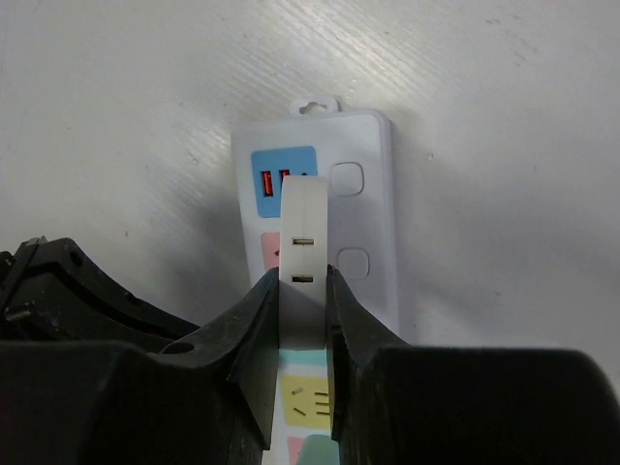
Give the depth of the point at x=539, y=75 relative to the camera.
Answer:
17.1 cm.
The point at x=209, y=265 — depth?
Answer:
24.7 cm.
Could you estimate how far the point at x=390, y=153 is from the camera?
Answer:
18.1 cm.
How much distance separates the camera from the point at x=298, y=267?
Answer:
13.3 cm.
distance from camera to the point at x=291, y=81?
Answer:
20.4 cm.
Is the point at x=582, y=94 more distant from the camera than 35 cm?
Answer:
No.
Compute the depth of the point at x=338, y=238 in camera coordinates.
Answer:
19.1 cm.
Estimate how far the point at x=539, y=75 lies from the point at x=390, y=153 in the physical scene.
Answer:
7.5 cm.
